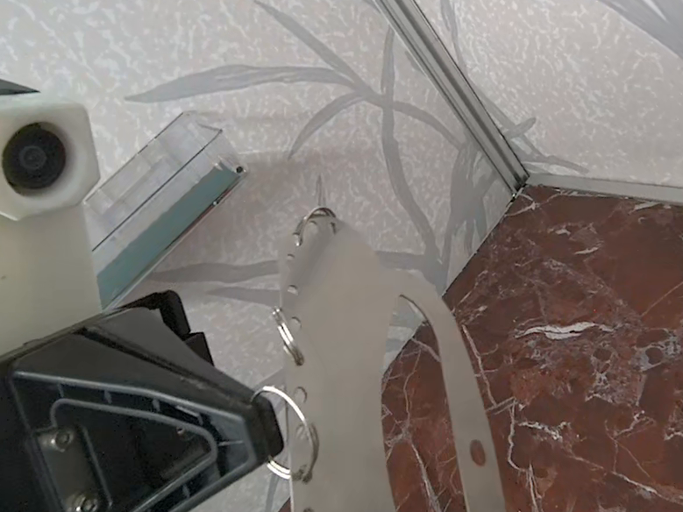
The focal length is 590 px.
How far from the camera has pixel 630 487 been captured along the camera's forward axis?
0.48 meters

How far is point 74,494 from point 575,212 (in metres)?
0.69

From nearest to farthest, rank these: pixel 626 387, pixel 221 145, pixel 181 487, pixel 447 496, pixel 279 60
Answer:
pixel 181 487 < pixel 626 387 < pixel 447 496 < pixel 221 145 < pixel 279 60

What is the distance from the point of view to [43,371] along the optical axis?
188mm

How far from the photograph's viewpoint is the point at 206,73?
74.0 centimetres

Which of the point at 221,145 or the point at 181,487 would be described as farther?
the point at 221,145

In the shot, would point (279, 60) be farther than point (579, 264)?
Yes

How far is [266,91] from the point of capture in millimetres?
771

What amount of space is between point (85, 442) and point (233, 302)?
0.61 m

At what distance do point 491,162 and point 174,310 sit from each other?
75.0 centimetres

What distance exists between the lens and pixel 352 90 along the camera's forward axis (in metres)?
0.81

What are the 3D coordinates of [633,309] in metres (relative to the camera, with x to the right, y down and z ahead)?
(0.307, 0.053, 0.586)

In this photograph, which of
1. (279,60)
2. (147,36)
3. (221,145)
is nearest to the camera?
(221,145)

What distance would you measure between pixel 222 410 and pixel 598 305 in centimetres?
55.7

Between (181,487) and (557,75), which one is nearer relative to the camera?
(181,487)

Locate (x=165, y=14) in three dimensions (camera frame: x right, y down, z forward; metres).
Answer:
(-0.199, -0.264, 0.712)

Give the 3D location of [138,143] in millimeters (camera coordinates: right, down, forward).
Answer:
(-229, -125, 726)

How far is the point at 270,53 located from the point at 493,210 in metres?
0.42

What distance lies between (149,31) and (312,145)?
9.02 inches

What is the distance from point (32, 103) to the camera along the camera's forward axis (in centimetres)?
19.1

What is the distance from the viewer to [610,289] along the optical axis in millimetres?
626

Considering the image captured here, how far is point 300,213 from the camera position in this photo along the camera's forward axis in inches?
32.14

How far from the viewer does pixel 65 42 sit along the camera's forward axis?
0.68 meters
